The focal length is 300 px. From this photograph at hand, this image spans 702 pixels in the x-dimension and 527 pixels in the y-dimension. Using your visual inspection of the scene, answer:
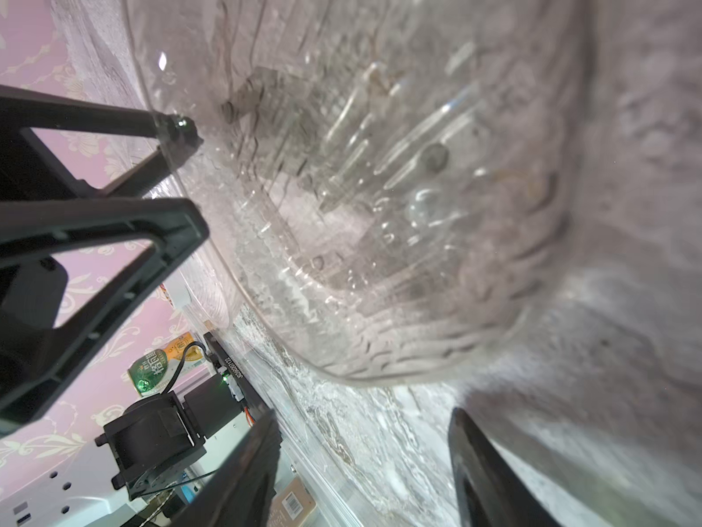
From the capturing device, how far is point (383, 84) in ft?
0.226

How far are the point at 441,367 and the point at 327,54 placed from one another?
93 millimetres

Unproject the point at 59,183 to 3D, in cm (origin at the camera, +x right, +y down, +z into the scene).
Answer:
(-12.8, -3.3, 13.3)

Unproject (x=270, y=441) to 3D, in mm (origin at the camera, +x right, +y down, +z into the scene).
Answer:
(-24, 49, 89)

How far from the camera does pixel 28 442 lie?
1.873ft

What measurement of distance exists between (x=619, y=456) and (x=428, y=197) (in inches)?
2.71

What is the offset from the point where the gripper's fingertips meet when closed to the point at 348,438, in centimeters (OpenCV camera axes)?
(-0.5, 5.5, 9.6)

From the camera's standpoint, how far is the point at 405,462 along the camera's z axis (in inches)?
5.73

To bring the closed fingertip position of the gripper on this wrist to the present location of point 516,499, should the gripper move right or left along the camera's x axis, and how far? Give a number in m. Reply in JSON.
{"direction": "right", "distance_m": 0.031}

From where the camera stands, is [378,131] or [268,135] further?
[268,135]

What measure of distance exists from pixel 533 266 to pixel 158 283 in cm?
11.2

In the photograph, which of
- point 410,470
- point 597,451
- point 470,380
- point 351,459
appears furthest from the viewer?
point 351,459

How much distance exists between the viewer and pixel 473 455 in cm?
7.5

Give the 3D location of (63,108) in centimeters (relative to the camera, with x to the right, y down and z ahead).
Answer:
(-11.4, -5.7, 11.9)

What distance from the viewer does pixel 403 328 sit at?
10.2 centimetres

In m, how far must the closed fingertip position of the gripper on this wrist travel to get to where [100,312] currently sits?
0.090

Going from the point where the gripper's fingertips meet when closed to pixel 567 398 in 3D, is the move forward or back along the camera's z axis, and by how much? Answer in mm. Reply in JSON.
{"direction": "back", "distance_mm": 28}

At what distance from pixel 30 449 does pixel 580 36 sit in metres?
0.902

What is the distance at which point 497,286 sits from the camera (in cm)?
6.9

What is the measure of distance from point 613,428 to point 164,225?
126mm

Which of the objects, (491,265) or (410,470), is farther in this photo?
(410,470)

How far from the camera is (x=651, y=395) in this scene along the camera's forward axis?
0.179ft

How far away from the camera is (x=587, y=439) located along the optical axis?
0.224 ft

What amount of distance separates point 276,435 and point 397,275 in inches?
2.36

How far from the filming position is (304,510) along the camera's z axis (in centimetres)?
34.2

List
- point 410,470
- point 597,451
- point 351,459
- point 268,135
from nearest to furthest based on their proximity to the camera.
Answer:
point 597,451, point 268,135, point 410,470, point 351,459

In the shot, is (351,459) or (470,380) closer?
(470,380)
